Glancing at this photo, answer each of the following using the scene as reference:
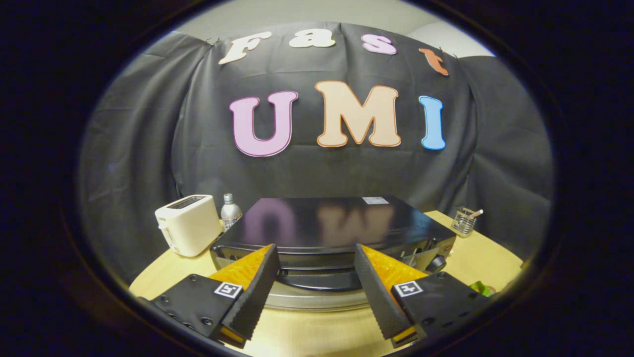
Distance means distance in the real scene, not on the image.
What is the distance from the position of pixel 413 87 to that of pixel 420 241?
2.521 feet

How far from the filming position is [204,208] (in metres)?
0.402

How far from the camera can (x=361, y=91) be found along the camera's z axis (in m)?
0.538

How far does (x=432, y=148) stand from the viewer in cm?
59.8

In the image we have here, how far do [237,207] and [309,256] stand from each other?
1.077 ft

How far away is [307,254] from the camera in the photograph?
15.4 cm

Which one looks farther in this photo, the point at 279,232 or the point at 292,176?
the point at 292,176

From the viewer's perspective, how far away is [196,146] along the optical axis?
0.574m

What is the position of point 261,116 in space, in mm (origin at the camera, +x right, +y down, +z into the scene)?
(-239, -318, 569)

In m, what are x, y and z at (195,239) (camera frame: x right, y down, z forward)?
(-0.354, 0.176, 0.329)

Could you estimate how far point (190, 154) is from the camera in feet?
1.891

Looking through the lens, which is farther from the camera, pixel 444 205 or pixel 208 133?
pixel 444 205

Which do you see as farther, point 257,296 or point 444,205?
point 444,205

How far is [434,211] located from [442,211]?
0.079 meters

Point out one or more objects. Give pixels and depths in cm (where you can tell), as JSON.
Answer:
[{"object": "bottle", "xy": [230, 210], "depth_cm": 38.0}, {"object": "wire holder", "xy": [464, 220]}, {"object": "toaster oven", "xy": [326, 223], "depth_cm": 22.3}, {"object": "white toaster", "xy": [186, 223], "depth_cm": 30.8}, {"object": "table", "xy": [488, 258]}]

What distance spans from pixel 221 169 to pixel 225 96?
39.4cm

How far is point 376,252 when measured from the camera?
0.406 feet

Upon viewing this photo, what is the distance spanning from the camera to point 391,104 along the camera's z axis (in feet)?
1.801
